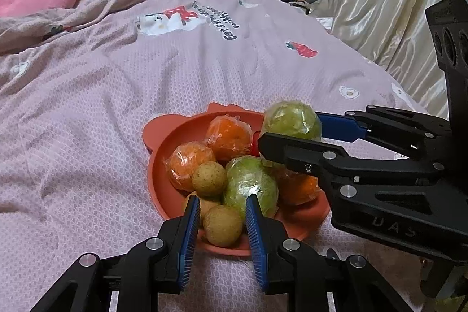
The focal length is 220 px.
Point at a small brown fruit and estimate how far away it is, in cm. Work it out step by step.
Position in the image: (222, 226)
Opposite edges: (216, 246), (227, 205)
Span in the image = sqrt((227 - 216)**2 + (246 - 205)**2) = 42 px
Physical span ~ 2.6 cm
Distance from the camera = focal length * physical span / span in the image = 220 * 2.6 / 42 = 13.6 cm
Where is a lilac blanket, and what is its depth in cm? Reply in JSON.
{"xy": [84, 105], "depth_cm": 18.7}
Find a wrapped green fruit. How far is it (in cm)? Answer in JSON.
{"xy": [251, 186], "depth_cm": 14.7}
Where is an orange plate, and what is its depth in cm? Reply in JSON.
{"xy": [164, 139], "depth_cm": 17.2}
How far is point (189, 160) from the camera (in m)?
0.155
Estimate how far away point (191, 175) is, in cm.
15.1
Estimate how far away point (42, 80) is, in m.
0.200
